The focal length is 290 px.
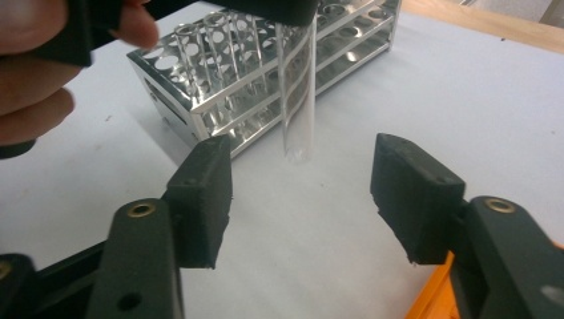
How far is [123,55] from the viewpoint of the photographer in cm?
37.9

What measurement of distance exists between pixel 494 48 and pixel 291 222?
30.0 centimetres

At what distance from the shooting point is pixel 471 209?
0.071m

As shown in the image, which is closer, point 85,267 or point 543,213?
point 85,267

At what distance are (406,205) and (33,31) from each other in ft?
0.374

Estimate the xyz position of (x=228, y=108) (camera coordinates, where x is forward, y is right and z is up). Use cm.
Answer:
(21.8, -4.0, 3.8)

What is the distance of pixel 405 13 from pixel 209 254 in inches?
16.21

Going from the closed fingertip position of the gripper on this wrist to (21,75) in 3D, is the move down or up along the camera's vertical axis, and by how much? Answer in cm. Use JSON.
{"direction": "up", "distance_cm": 3.6}

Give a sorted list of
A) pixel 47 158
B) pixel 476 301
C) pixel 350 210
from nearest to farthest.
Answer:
pixel 476 301 → pixel 350 210 → pixel 47 158

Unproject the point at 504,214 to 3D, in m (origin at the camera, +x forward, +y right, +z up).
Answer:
(0.067, 0.052, -0.013)

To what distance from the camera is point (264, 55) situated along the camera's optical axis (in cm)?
21.8

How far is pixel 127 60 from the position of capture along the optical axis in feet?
1.215

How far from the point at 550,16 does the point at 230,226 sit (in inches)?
64.52

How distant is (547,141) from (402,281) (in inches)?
6.92

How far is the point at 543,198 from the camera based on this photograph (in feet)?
0.667

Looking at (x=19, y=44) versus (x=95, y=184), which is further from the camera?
(x=95, y=184)

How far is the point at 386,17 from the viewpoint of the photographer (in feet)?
0.961

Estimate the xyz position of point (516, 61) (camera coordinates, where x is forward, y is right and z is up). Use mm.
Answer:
(298, 244, 101)

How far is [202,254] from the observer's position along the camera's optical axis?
77 mm

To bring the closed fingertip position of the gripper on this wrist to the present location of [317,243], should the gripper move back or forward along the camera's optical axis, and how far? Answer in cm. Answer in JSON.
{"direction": "forward", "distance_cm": 8.7}

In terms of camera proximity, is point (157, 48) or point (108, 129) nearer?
point (157, 48)

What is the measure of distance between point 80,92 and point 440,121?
1.270 ft

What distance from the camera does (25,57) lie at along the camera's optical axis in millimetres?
101

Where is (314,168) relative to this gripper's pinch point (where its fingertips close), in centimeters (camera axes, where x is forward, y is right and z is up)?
(12.6, 1.8, -0.1)

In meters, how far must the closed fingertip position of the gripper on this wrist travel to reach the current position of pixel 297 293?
0.103

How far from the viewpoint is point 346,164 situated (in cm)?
23.8

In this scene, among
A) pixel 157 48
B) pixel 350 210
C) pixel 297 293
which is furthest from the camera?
pixel 157 48
